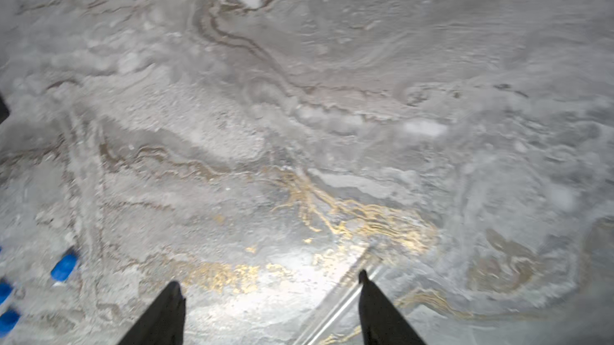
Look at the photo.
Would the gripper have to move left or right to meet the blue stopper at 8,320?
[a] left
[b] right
[a]
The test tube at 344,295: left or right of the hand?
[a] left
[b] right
[b]
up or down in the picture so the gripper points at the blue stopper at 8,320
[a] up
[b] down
[b]
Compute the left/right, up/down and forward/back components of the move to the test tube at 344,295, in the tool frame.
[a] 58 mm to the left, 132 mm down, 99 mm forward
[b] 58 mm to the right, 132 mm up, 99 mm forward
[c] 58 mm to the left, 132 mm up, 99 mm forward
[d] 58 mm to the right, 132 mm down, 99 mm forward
[d]
